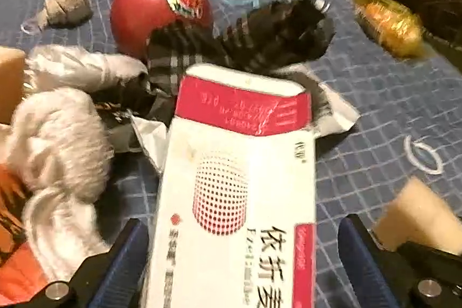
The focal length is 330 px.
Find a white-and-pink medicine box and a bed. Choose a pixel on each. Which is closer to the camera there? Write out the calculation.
White-and-pink medicine box: at (235, 233), depth: about 9.5 cm
Bed: at (430, 108), depth: about 25.2 cm
Comparison: 9.5 < 25.2
Answer: white-and-pink medicine box
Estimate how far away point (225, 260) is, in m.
0.09
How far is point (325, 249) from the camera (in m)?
0.15
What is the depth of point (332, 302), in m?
0.13
